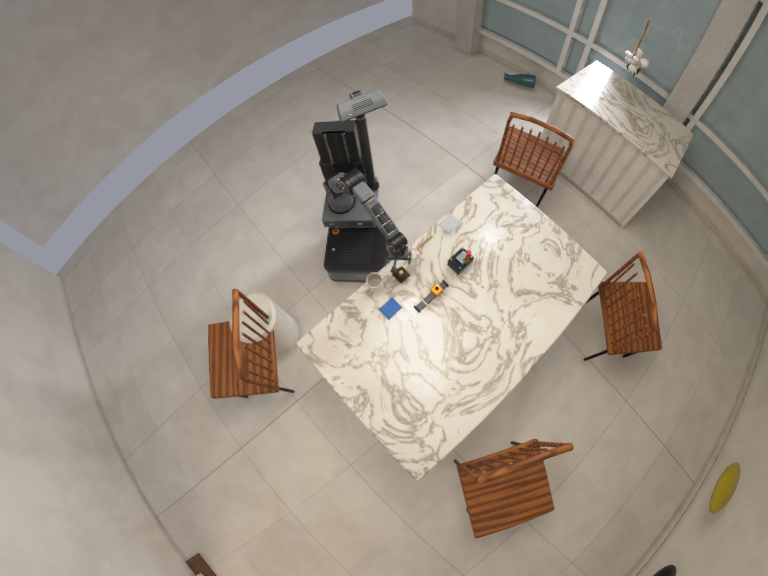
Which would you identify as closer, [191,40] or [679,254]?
[679,254]

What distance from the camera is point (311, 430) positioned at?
2294mm

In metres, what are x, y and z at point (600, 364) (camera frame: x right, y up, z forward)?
(1.681, -0.594, 2.284)

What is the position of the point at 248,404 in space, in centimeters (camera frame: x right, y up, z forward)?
(-102.5, -88.1, 238.4)

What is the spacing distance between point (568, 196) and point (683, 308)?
1551mm

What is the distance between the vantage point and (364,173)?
1.942 metres

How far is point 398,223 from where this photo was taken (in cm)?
282.2

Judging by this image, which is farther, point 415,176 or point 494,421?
point 415,176

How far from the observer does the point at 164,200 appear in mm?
3171

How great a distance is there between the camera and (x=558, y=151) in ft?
7.955

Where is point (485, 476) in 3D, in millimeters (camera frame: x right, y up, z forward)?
(419, -778, 1242)

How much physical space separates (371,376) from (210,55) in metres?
4.482

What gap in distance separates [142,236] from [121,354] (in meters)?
1.261

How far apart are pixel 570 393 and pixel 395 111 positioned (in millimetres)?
3116

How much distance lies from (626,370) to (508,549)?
1.642m

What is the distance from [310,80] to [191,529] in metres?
4.824

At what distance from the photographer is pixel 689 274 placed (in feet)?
8.052

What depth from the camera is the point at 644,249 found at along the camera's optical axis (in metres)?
2.581

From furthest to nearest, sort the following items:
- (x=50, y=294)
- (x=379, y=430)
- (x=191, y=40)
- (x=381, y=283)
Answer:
(x=191, y=40), (x=50, y=294), (x=381, y=283), (x=379, y=430)

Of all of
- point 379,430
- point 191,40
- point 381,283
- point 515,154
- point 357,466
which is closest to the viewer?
point 379,430

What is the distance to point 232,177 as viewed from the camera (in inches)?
124.75

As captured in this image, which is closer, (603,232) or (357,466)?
(357,466)

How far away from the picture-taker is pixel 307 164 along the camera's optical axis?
3131mm
